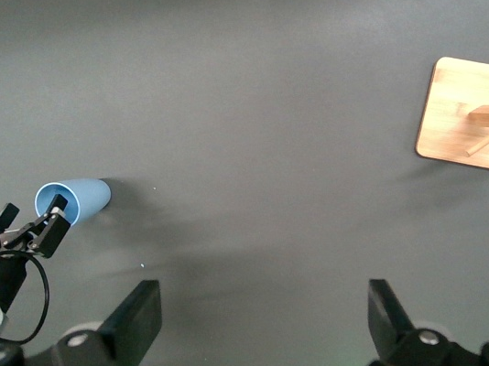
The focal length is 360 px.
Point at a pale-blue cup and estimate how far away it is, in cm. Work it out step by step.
Location: (88, 195)
Edges: (72, 179), (72, 224)
Span in pixels = 224 - 179 = 45 px
True span ≈ 7.3 cm
Distance = focal length · true span / span in pixels = 360 · 7.3 / 45 = 58.4 cm
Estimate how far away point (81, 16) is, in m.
0.62
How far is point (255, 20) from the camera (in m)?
0.59
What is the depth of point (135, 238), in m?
0.67
